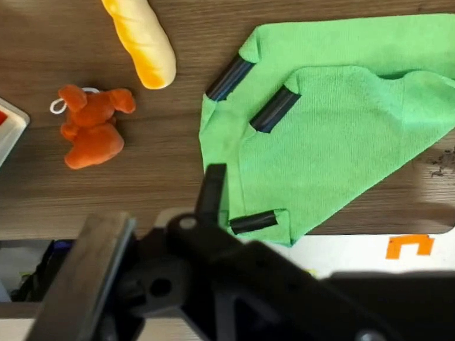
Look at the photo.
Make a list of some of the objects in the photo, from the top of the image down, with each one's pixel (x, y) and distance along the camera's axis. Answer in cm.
orange plush toy: [89, 124], 37.2 cm
orange plastic part: [425, 243], 128.8 cm

